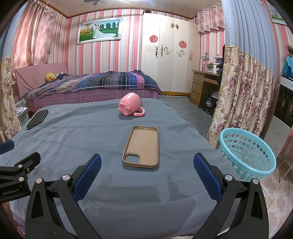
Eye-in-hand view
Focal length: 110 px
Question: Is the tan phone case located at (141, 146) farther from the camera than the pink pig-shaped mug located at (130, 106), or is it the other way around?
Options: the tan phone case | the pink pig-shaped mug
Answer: the pink pig-shaped mug

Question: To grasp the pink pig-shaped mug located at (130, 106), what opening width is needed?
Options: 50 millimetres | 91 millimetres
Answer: 91 millimetres

